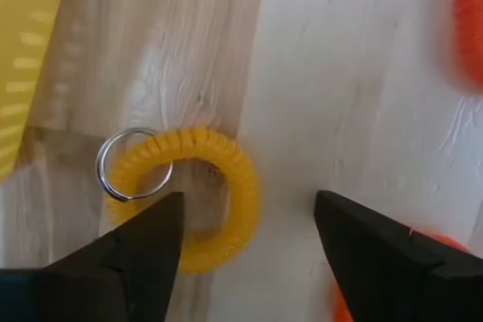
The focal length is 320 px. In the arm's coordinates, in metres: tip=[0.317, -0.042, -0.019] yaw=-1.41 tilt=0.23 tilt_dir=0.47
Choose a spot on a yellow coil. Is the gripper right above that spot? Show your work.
Yellow coil: pixel (201, 143)
Spot straight below the gripper: (255, 204)
Offset right in the picture ≈ -0.017 m
Offset up in the picture ≈ 0.023 m
Picture right, in the arm's axes = (cos(yaw), sin(yaw)) = (cos(-1.41), sin(-1.41)) = (0.160, -0.987)
Picture up, in the arm's axes = (-sin(yaw), cos(yaw)) = (0.987, 0.160)
Move = offset right · picture right + offset up · picture up = -0.017 · (0.160, -0.987) + 0.023 · (0.987, 0.160) = (0.020, 0.020) m
Goal = tip + move = (0.317, -0.042) + (0.020, 0.020) = (0.337, -0.022) m
Distance to move = √(0.020² + 0.020²) = 0.028 m
Lined up (within 0.02 m)? 0.028 ≥ 0.02, so no
